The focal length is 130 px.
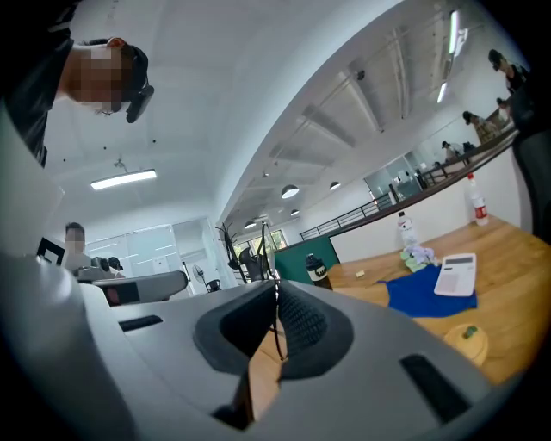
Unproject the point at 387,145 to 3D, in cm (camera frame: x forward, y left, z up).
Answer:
(345.0, -406.1, 265.3)

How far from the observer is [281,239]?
23.240 ft

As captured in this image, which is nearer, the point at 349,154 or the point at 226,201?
the point at 226,201

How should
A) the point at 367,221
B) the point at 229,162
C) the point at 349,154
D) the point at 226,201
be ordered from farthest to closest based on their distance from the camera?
the point at 349,154 > the point at 226,201 > the point at 229,162 > the point at 367,221

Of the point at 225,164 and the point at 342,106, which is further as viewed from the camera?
the point at 342,106

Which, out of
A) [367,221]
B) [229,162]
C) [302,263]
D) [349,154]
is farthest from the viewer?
[349,154]

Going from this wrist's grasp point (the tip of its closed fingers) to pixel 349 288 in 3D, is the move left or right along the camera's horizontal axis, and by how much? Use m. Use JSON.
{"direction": "right", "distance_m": 0.343}

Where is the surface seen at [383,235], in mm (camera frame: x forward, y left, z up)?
(601, -603, -97)

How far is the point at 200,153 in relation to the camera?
8.218 feet

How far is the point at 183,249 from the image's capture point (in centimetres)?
388.5

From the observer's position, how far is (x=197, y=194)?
2944mm

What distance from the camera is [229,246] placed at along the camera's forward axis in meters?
2.022

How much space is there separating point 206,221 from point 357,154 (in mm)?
5835

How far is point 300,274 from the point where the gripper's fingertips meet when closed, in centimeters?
113.6

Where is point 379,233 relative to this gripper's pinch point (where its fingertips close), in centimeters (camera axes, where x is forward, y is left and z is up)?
(51.1, -59.2, -3.5)

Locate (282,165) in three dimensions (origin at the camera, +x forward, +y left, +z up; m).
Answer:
(4.142, -0.235, 1.750)

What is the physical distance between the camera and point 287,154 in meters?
3.752

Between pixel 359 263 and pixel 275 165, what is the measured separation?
12.698 ft

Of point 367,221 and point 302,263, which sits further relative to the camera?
point 302,263

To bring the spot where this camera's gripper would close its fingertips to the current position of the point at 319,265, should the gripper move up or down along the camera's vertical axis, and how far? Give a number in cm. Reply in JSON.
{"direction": "down", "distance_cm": 15.2}

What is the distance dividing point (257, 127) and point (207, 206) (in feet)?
7.867

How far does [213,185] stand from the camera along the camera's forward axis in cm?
284.1

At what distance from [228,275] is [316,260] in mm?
2857

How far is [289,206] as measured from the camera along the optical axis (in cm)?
671.8

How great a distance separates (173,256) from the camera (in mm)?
2270

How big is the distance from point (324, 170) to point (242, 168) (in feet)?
15.958

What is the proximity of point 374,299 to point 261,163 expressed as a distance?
1748mm
